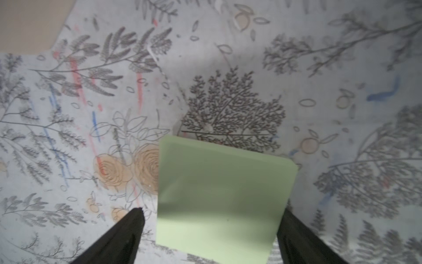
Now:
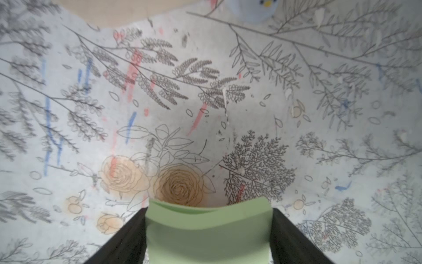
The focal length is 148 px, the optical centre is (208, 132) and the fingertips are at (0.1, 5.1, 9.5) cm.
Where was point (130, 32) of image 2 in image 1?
[60, 45]
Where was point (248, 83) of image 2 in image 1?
[167, 24]
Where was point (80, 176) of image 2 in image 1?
[85, 181]
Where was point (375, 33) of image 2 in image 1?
out of view
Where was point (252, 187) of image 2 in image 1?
[230, 144]
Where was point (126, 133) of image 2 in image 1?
[95, 133]
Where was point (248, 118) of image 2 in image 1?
[186, 64]
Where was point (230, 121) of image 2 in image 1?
[170, 77]
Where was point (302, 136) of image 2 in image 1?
[268, 48]
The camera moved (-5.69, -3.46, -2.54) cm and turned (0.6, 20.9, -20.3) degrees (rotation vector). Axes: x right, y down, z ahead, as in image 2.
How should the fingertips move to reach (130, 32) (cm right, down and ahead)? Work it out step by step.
Match in image 1: (60, 45)
Lens distortion: small
Corrected for the turn = (60, 45) rotated by (-0.6, -20.9, 20.3) degrees = (-33, -90)
Disparity in x = -33 - 130 = -163 px
Pixels from centre = -33 - 208 = -241 px
Depth = (focal length * move right - pixels from centre * move ahead) / disparity = (148 * (-5.69) - (-241) * (-2.54)) / (-163) = (-842.12 - 612.14) / (-163) = -1454.26 / (-163) = 8.9 cm
Right of the camera ~ -4.7 cm
Down from the camera ~ -5.6 cm
Offset = (right, down, depth) - fingertips = (-4.7, -5.6, 8.9) - (0.1, 5.1, 9.5) = (-4.8, -10.7, -0.6) cm
Is that point where the fingertips would close? no
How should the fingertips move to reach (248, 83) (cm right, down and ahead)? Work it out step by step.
Match in image 1: (167, 24)
Lens distortion: small
Corrected for the turn = (167, 24) rotated by (-0.6, -20.9, 20.3) degrees = (150, -6)
Disparity in x = 150 - 248 = -98 px
Pixels from centre = 150 - 208 = -58 px
Depth = (focal length * move right - pixels from centre * move ahead) / disparity = (148 * (-5.69) - (-58) * (-2.54)) / (-98) = (-842.12 - 147.32) / (-98) = -989.44 / (-98) = 10.1 cm
Right of the camera ~ 2.7 cm
Down from the camera ~ -3.1 cm
Offset = (right, down, depth) - fingertips = (2.7, -3.1, 10.1) - (0.1, 5.1, 9.5) = (2.6, -8.2, 0.6) cm
Is that point where the fingertips would close? no
